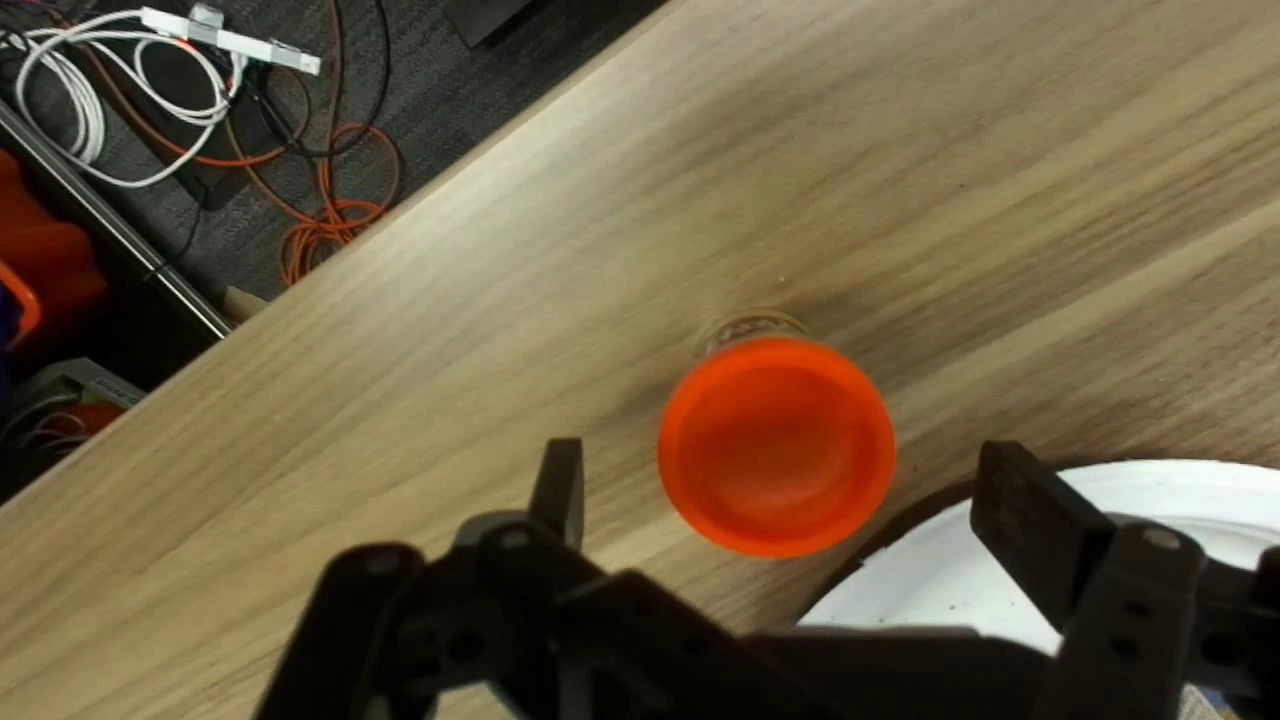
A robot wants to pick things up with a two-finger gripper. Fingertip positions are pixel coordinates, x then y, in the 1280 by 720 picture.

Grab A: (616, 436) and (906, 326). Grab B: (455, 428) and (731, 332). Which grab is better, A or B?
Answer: A

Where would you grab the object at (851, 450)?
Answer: [[624, 429], [912, 375]]

